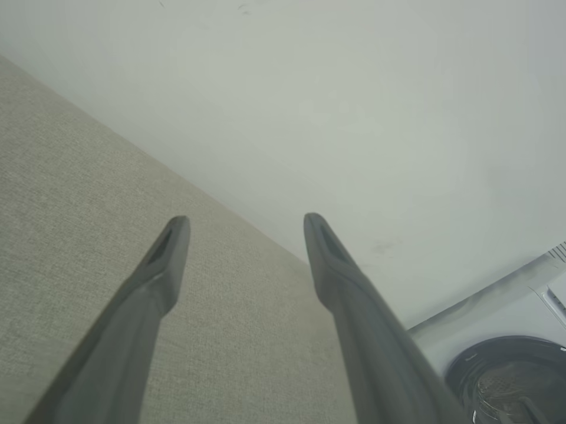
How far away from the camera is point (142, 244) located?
279mm

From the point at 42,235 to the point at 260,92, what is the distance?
0.479 metres

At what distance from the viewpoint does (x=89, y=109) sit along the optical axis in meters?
0.521

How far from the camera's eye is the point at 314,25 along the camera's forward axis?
20.94 inches

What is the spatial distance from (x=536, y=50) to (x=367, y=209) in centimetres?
52.6

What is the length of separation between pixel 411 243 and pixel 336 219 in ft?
0.965

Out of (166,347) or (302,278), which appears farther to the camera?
(302,278)

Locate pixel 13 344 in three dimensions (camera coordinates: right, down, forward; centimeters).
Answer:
(-15.8, 7.9, 15.2)

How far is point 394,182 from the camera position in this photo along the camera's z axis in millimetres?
787

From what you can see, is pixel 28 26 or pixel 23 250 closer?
pixel 23 250

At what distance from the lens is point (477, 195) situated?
0.880 metres

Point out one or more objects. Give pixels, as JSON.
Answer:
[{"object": "washing machine", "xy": [532, 377]}]

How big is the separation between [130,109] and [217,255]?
0.381 metres

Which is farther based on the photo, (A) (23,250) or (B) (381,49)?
(B) (381,49)

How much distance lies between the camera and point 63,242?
0.703 feet

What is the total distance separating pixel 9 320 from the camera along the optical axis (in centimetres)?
15.7

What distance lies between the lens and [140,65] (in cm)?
50.1

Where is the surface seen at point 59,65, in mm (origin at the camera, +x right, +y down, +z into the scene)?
(-405, -267, 469)
